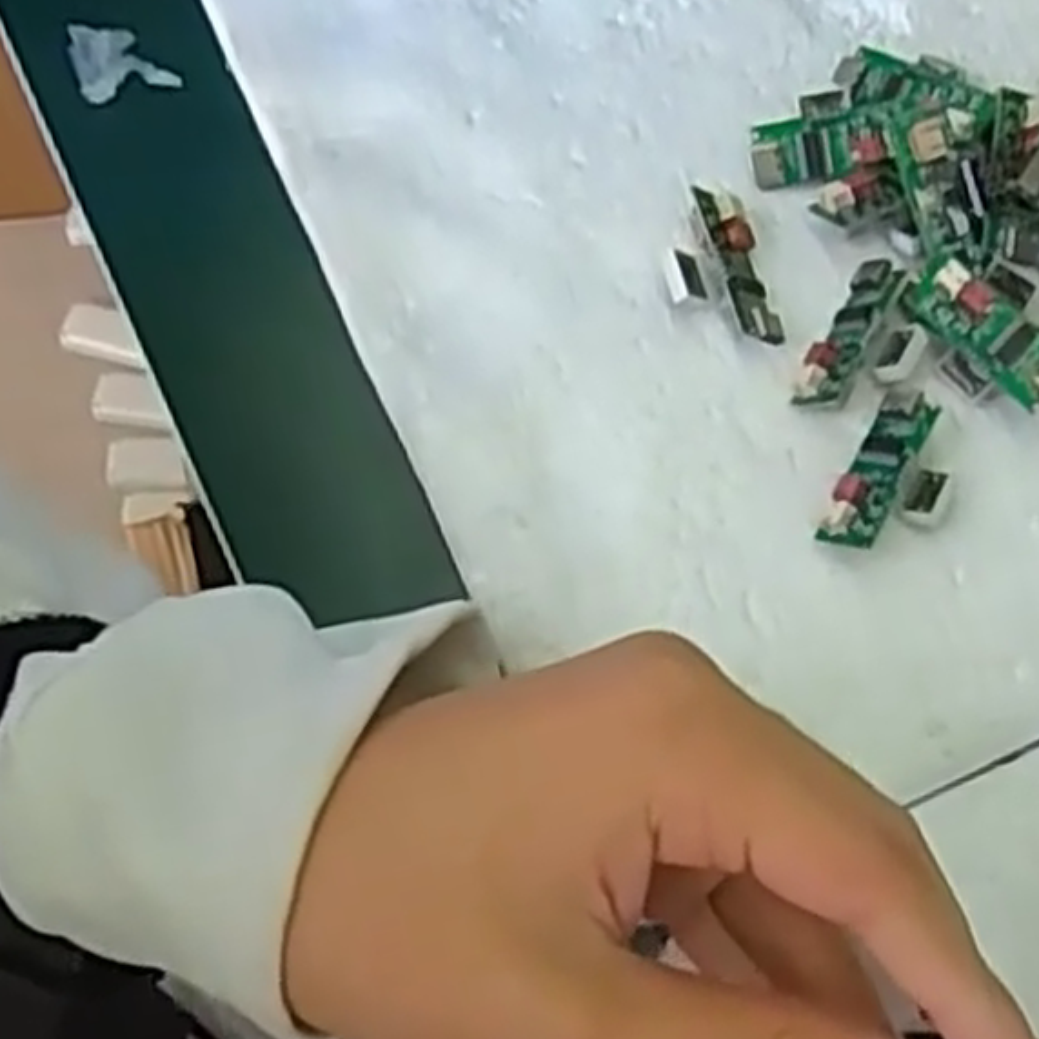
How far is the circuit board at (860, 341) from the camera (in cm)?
30.4
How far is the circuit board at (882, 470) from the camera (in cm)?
29.4
